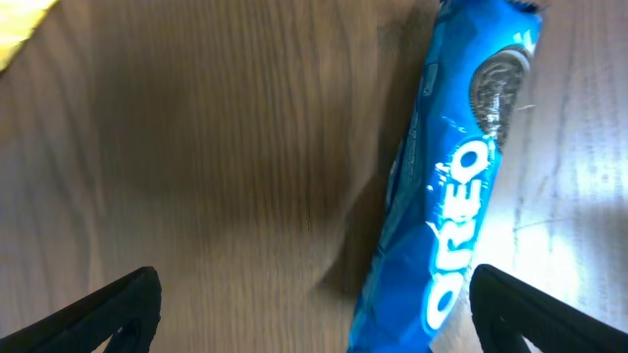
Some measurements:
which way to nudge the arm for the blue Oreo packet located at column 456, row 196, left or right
Right.
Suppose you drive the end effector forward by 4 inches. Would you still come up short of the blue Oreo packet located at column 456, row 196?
No.
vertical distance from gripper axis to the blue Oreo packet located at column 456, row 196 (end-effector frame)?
0.3 inches up.
